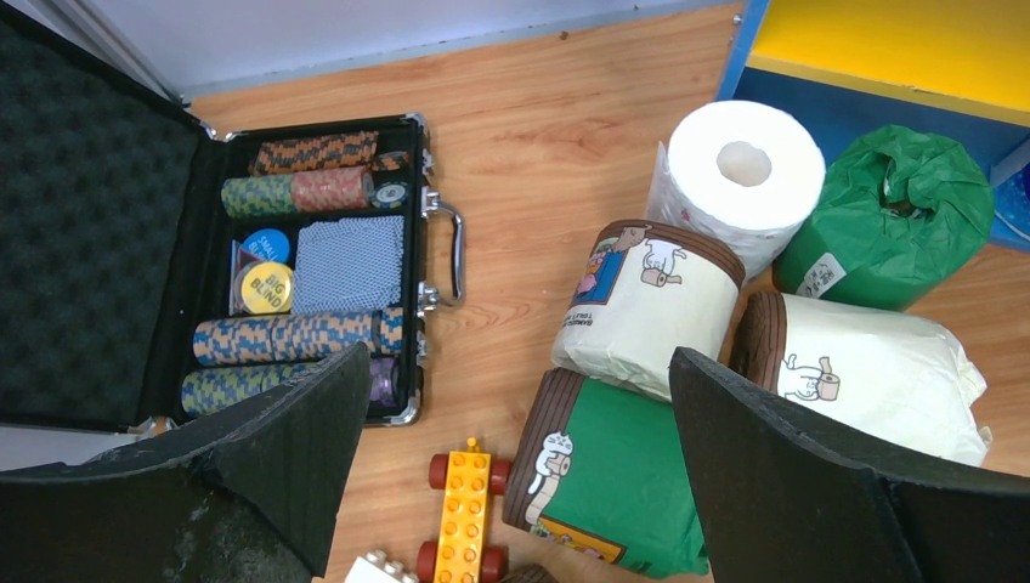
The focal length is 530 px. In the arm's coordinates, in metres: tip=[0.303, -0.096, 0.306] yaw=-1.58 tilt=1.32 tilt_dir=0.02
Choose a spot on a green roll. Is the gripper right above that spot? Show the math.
Green roll: pixel (895, 230)
Going straight down, the gripper lands at: (550, 452)
Error right in the image ≈ 0.228 m
Error up in the image ≈ 0.134 m
Image right, in the arm's axes = (cos(yaw), sin(yaw)) = (cos(-1.58), sin(-1.58)) = (-0.009, -1.000)
Image up, in the arm's axes = (-sin(yaw), cos(yaw)) = (1.000, -0.009)
Move = error right × image right + error up × image up = 0.228 × (-0.009, -1.000) + 0.134 × (1.000, -0.009) = (0.132, -0.229) m
Goal = tip + move = (0.303, -0.096) + (0.132, -0.229) = (0.435, -0.325) m
Length of the move = √(0.132² + (-0.229)²) = 0.264 m
Lined up (within 0.02 m)? 0.264 ≥ 0.02, so no
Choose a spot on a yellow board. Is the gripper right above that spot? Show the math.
Yellow board: pixel (463, 521)
Going straight down, the gripper lands at: (550, 452)
Error right in the image ≈ -0.067 m
Error up in the image ≈ -0.039 m
Image right, in the arm's axes = (cos(yaw), sin(yaw)) = (cos(-1.58), sin(-1.58)) = (-0.009, -1.000)
Image up, in the arm's axes = (-sin(yaw), cos(yaw)) = (1.000, -0.009)
Move = error right × image right + error up × image up = -0.067 × (-0.009, -1.000) + (-0.039) × (1.000, -0.009) = (-0.038, 0.067) m
Goal = tip + move = (0.303, -0.096) + (-0.038, 0.067) = (0.265, -0.029) m
Length of the move = √((-0.038)² + 0.067²) = 0.077 m
Lined up (within 0.02 m)? 0.077 ≥ 0.02, so no
